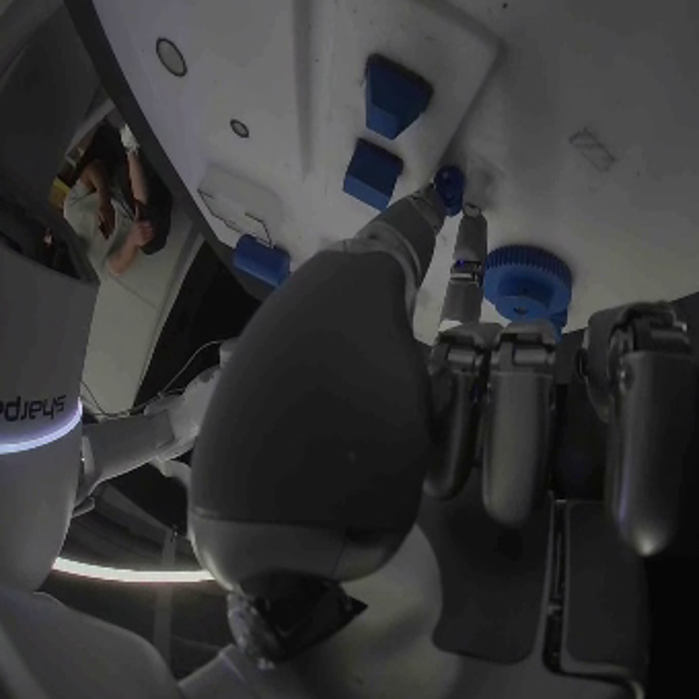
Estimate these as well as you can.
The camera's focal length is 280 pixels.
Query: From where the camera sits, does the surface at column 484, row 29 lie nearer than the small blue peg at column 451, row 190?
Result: Yes
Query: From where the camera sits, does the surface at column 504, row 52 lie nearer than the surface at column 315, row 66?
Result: Yes
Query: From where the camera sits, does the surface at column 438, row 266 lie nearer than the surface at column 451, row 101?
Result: No
